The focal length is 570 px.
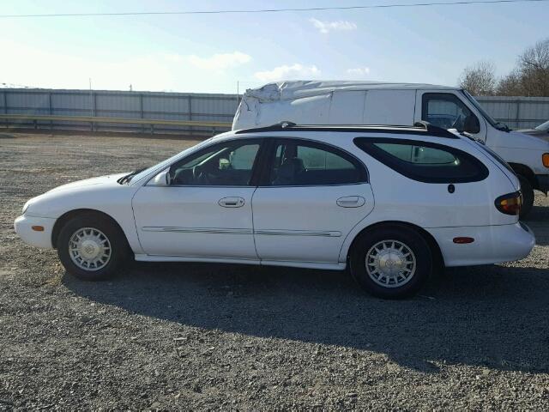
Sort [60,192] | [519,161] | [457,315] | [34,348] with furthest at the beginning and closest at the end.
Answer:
[519,161] → [60,192] → [457,315] → [34,348]

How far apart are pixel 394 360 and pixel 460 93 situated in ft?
20.5

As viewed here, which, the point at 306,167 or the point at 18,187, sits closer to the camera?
the point at 306,167

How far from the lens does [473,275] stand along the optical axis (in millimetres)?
6289

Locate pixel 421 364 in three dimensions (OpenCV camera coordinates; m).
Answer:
(1.04, 1.12, 4.07)

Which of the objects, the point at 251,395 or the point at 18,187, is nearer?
the point at 251,395

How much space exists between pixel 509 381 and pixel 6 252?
225 inches

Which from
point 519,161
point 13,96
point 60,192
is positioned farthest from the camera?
point 13,96

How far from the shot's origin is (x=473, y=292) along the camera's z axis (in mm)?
5727

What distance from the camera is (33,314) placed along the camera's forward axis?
492 centimetres

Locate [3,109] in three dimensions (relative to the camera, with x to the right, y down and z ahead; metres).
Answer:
(-19.08, -6.78, 40.41)

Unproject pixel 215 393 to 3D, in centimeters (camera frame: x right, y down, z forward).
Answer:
(-37, 118, 363)

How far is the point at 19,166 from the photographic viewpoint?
653 inches

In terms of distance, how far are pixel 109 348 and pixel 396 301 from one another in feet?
8.59

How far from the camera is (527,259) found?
6922mm

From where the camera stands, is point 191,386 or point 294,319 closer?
point 191,386

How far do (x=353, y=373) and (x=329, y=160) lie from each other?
2.27 metres

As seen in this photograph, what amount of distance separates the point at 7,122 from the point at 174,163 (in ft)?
124

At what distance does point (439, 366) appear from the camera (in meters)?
4.03

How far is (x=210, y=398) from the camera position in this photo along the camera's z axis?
3.57m

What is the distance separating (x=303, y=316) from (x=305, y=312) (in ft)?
0.36

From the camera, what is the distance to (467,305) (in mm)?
5344

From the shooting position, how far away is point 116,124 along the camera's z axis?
1513 inches
